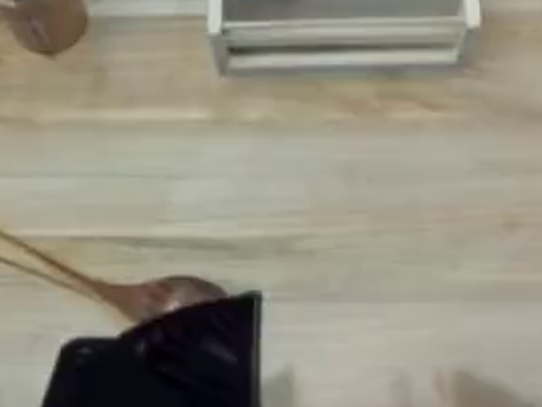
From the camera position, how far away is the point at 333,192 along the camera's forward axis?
51.7 cm

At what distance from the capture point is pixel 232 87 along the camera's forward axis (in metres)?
0.555

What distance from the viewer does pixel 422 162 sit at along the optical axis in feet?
1.709

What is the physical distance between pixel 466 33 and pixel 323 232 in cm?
16.5

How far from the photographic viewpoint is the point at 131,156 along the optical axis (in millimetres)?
538

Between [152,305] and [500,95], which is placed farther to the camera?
[500,95]

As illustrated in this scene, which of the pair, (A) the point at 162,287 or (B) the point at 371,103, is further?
(B) the point at 371,103

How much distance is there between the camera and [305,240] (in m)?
0.504

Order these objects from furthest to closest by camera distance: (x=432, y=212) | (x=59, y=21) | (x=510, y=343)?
(x=59, y=21)
(x=432, y=212)
(x=510, y=343)

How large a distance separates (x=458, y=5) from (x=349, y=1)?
0.075 m

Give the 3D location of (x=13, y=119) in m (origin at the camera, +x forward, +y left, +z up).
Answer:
(0.557, 0.194, 0.062)

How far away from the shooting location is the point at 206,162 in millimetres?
532

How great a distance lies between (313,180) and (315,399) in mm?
154

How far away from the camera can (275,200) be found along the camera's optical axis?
0.517m

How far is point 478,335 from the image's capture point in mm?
470

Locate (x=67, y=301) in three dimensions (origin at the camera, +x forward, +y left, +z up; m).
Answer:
(0.498, 0.140, -0.067)

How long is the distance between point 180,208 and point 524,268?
23.8cm

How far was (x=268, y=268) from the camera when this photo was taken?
1.633 ft

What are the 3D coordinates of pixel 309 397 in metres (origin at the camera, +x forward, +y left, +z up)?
(0.462, -0.025, -0.124)

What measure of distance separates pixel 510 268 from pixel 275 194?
16.7 cm

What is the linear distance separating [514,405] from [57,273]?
0.313 m

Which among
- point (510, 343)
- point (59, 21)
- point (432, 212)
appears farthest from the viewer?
point (59, 21)
